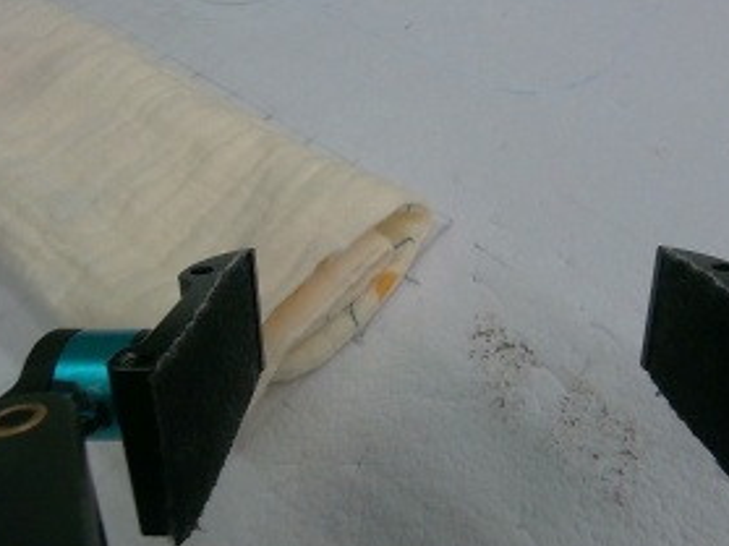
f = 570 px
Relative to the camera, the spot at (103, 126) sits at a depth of 17.7 cm.
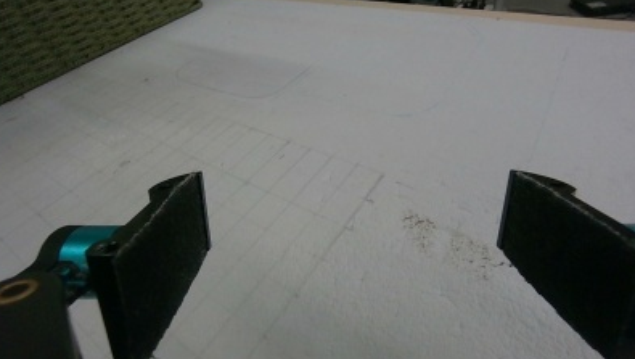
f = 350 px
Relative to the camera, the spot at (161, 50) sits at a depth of 43.1 cm.
